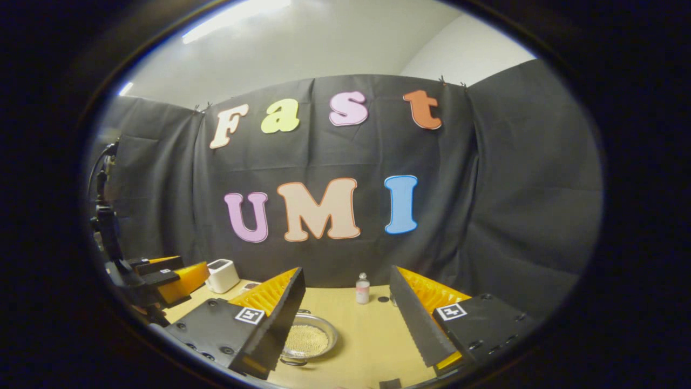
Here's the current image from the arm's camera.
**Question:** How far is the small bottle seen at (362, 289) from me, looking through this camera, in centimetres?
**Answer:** Around 65.4 centimetres

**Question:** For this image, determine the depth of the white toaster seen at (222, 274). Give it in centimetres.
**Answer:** Around 67.3 centimetres

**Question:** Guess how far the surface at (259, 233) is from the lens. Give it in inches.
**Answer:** Around 31.8 inches

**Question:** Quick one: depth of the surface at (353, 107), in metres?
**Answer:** Around 0.791 metres

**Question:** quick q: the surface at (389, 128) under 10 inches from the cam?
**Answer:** No

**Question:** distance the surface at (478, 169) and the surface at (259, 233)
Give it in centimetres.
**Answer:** Around 123.9 centimetres

